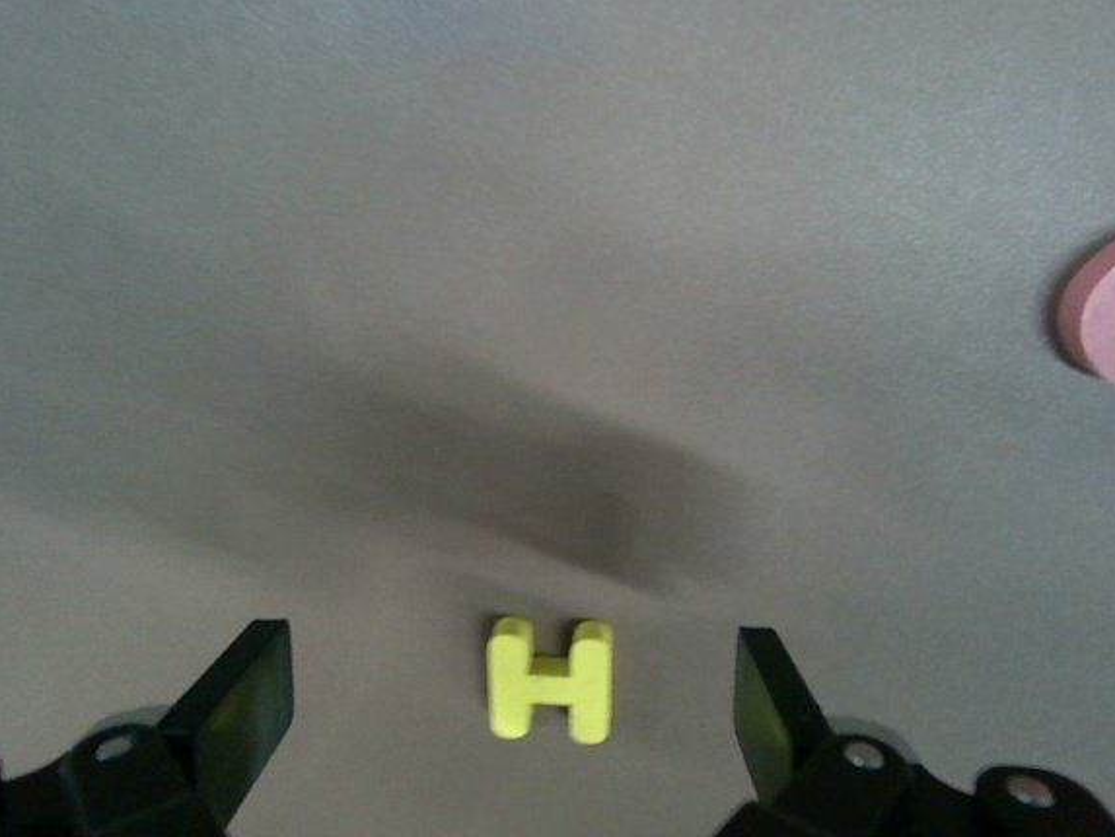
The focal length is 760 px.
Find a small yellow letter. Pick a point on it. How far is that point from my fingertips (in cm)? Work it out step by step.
Where the fingertips would meet: pixel (515, 663), depth: about 16.4 cm
Small yellow letter: pixel (524, 680), depth: about 18.4 cm
Ahead = object depth - fingertip depth = 18.4 - 16.4 = 2.0 cm
Right of the fingertips: about 0.1 cm
Down from the fingertips: about 1.2 cm
Straight-line distance = sqrt(ahead^2 + right^2 + down^2) = sqrt(2.0^2 + 0.1^2 + 1.2^2) = 2.3 cm
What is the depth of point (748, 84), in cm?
14.6
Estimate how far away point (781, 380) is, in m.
0.16
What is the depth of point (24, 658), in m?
0.20
